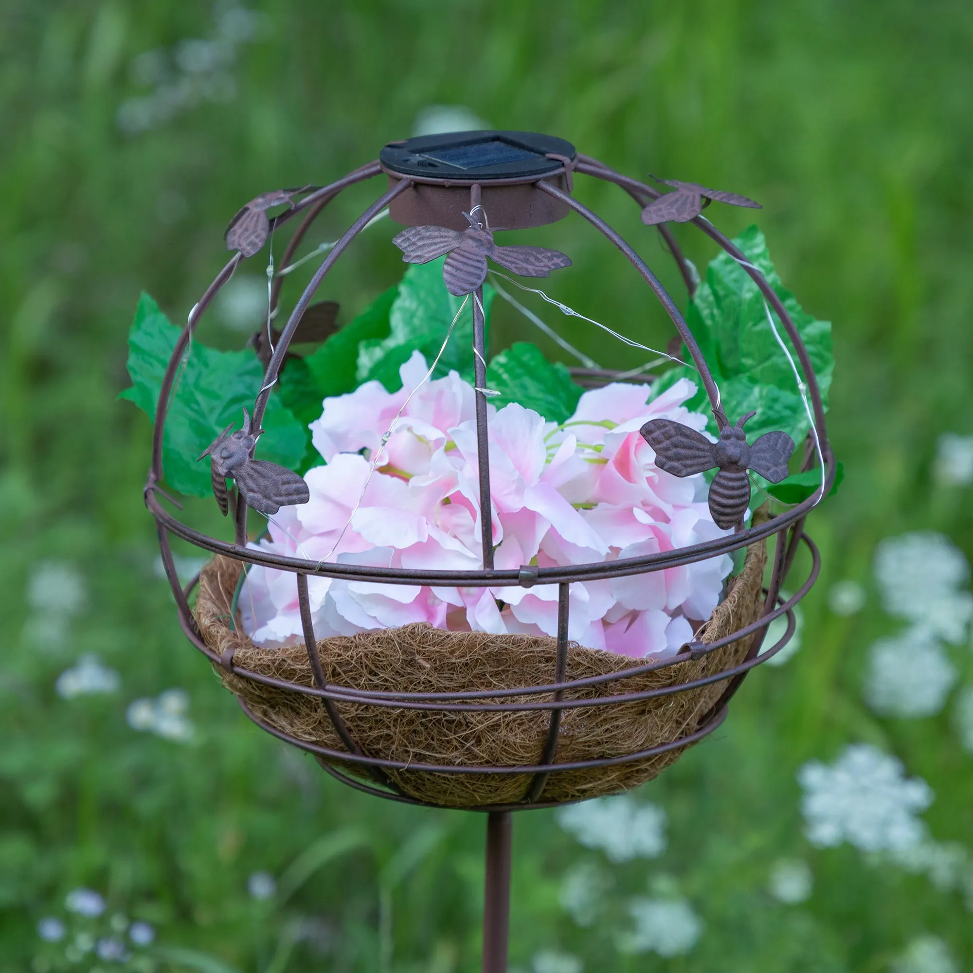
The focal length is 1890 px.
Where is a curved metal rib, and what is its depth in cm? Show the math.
Position in the image: (557, 693)
Edges: (532, 801), (567, 584)
Span in pixels = √((567 - 532)² + (801 - 584)²) = 220 px
Actual span ≈ 8.0 cm
Distance = focal length · actual span / span in pixels = 1890 · 8.0 / 220 = 68.7 cm
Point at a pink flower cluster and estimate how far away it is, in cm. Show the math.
Position in the image: (531, 519)
Edges: (274, 519), (722, 531)
Span in pixels = √((722 - 274)² + (531 - 519)²) = 448 px
Actual span ≈ 17.1 cm
Distance = focal length · actual span / span in pixels = 1890 · 17.1 / 448 = 72.1 cm
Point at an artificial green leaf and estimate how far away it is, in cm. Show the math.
Position in the image: (752, 345)
Edges: (725, 254), (795, 441)
Span in pixels = √((795 - 725)² + (441 - 254)²) = 200 px
Actual span ≈ 8.5 cm
Distance = focal length · actual span / span in pixels = 1890 · 8.5 / 200 = 80.3 cm
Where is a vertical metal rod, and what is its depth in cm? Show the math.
Position in the image: (481, 405)
Edges: (473, 186), (487, 568)
Span in pixels = √((487 - 473)² + (568 - 186)²) = 382 px
Actual span ≈ 13.5 cm
Distance = focal length · actual span / span in pixels = 1890 · 13.5 / 382 = 66.8 cm
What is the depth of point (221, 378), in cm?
79.6
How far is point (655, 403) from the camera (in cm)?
74.9
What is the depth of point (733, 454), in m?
0.674
